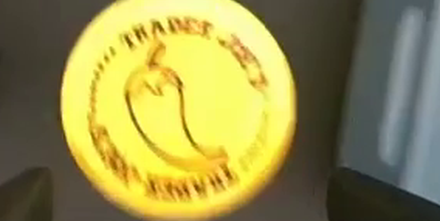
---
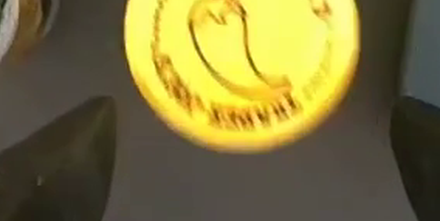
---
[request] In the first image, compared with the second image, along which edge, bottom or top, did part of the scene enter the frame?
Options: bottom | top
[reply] top
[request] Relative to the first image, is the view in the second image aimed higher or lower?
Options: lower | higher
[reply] lower
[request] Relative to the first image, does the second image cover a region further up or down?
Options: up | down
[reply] down
